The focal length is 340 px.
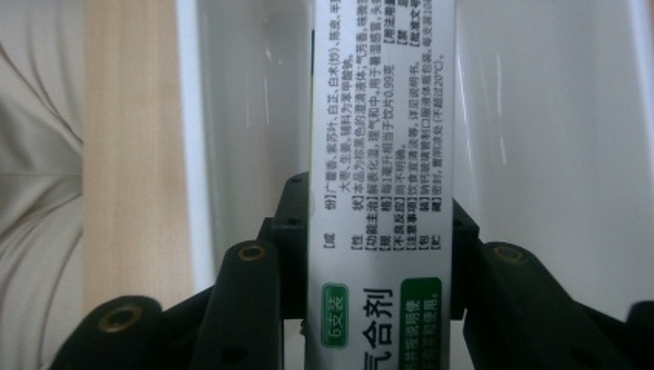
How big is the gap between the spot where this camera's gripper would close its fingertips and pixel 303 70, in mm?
170

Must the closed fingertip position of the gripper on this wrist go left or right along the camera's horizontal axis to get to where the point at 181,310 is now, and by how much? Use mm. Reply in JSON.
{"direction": "left", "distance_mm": 38}

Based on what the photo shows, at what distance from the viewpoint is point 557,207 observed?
255 millimetres

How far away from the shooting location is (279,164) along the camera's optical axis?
248 mm

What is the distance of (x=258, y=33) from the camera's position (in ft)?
0.827

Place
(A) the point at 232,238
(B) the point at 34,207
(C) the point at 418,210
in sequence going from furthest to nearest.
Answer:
1. (B) the point at 34,207
2. (A) the point at 232,238
3. (C) the point at 418,210

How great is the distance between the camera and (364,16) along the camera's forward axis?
7.1 cm

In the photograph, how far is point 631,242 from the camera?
0.256m

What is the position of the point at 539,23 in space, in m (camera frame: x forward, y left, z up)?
(0.262, -0.168, 0.127)

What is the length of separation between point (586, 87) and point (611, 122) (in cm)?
3.4

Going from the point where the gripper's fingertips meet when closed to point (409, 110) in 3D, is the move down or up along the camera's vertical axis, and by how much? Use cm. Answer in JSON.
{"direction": "up", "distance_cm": 2.2}

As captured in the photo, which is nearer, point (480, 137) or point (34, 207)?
point (480, 137)

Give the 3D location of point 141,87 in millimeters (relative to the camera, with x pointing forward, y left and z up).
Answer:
(247, 137, 72)

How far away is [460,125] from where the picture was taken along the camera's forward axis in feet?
0.838

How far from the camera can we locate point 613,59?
0.263 m

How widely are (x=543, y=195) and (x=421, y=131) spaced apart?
0.771ft

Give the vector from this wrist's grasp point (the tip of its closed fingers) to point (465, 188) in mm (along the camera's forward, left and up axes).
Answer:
(140, -96, 3)

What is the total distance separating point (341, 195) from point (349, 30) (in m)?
0.035

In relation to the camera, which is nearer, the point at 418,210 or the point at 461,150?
the point at 418,210

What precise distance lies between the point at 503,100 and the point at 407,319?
0.241 m

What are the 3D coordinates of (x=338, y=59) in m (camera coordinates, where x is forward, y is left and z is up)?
(0.071, -0.003, 0.027)

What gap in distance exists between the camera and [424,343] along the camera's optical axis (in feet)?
0.232

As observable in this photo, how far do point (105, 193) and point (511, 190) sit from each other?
0.301 m

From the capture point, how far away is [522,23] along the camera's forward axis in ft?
0.858

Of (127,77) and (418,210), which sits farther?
(127,77)

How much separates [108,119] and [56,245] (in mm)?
132

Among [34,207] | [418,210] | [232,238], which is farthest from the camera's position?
[34,207]
